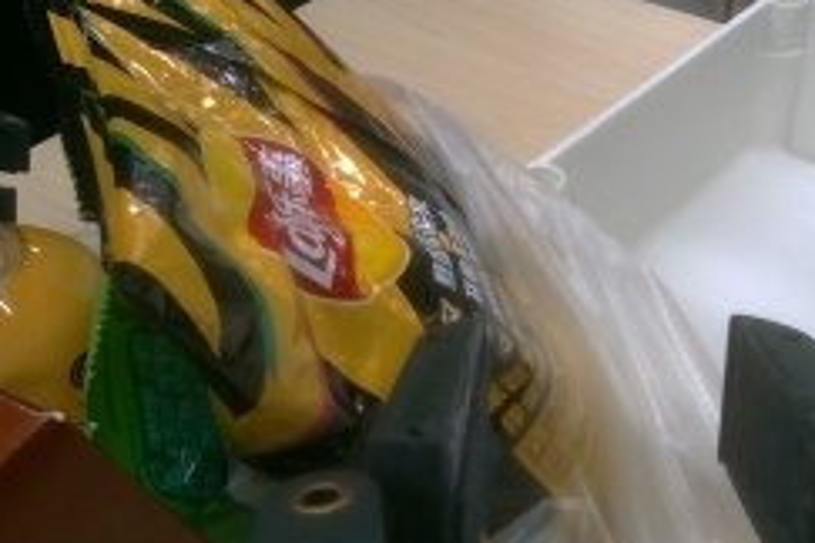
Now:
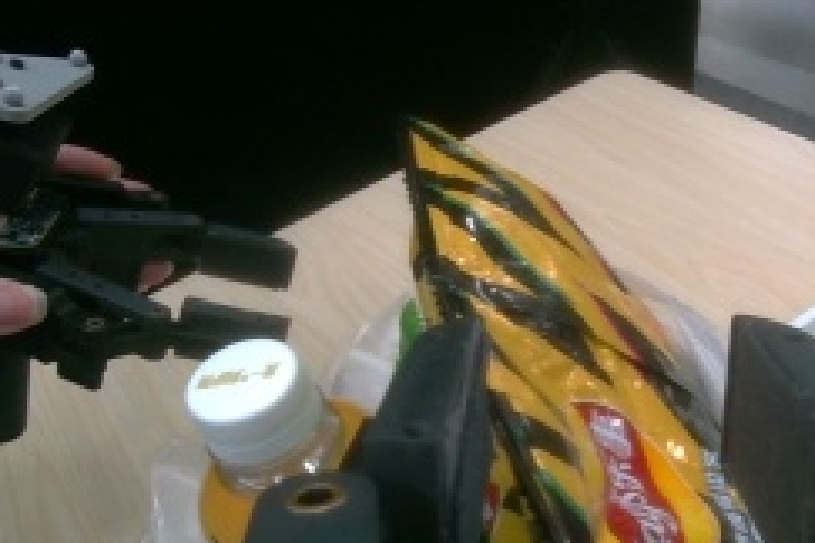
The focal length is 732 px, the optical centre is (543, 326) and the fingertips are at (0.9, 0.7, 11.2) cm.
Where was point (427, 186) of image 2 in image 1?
out of view
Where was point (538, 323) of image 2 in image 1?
[188, 52]
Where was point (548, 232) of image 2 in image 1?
out of view
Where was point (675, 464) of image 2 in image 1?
[372, 207]
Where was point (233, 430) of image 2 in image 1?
out of view
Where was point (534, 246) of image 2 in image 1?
out of view
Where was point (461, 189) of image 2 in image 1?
out of view
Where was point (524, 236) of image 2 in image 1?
out of view
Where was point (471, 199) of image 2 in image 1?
out of view
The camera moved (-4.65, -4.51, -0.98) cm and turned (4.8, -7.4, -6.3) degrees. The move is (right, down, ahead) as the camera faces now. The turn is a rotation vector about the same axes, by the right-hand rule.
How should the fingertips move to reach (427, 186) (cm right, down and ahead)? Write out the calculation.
Same point in image 1: out of view, so can't triangulate
Depth by eye ≈ 19.0 cm
Right of the camera = (x − centre x) × depth / focal length = (427 − 543) × 19.0 / 732 = -3.0 cm
Down from the camera = (y − centre y) × depth / focal length = (186 − 326) × 19.0 / 732 = -3.6 cm
Offset = (right, down, depth) − fingertips = (-3.0, -3.6, 19.0) − (0.9, 0.7, 11.2) = (-3.9, -4.3, 7.8) cm
Is that point where the fingertips would close? no
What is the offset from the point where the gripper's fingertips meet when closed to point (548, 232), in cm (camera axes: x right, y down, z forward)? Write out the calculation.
Same point in image 1: out of view, so can't triangulate
Depth by eye ≈ 19.6 cm
Right of the camera = (x − centre x) × depth / focal length = (548 − 543) × 19.6 / 732 = 0.1 cm
Down from the camera = (y − centre y) × depth / focal length = (232 − 326) × 19.6 / 732 = -2.5 cm
Offset = (right, down, depth) − fingertips = (0.1, -2.5, 19.6) − (0.9, 0.7, 11.2) = (-0.8, -3.2, 8.4) cm
Is that point where the fingertips would close? no
